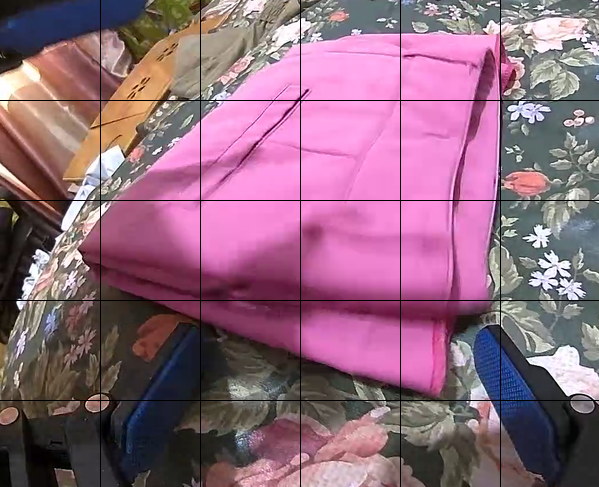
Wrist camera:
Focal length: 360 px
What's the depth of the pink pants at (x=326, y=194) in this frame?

~14.6 cm

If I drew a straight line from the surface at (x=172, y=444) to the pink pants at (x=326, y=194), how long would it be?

~11.2 cm

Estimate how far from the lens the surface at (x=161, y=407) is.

~8.3 cm

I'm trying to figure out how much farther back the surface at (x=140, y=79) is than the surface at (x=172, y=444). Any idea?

~69.6 cm

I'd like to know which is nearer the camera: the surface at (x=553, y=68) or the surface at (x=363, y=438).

The surface at (x=363, y=438)

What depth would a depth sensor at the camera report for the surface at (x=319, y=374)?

~10.9 cm

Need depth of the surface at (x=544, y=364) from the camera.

~9.5 cm

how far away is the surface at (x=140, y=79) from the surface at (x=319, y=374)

~93.2 cm

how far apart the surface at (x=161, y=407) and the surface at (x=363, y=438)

~5.9 cm

